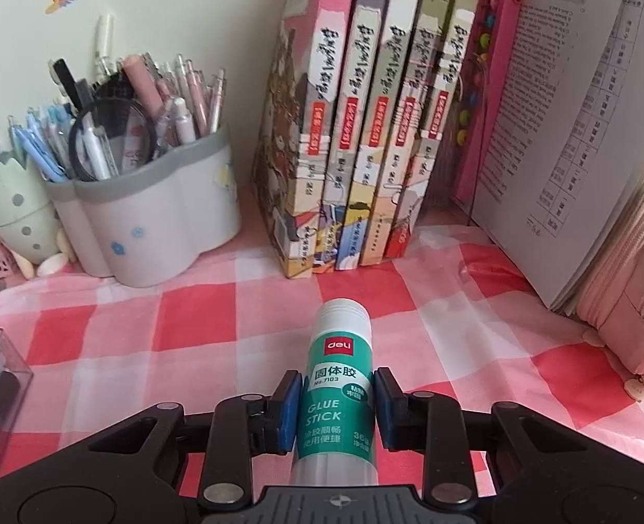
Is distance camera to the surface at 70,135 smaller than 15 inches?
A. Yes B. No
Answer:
A
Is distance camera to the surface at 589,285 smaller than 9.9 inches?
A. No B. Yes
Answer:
B
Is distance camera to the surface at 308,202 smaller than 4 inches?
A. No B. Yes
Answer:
A
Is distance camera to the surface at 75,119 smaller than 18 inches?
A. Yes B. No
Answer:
A
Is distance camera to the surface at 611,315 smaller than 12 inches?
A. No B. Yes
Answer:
B
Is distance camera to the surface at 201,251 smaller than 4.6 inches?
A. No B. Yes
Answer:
A
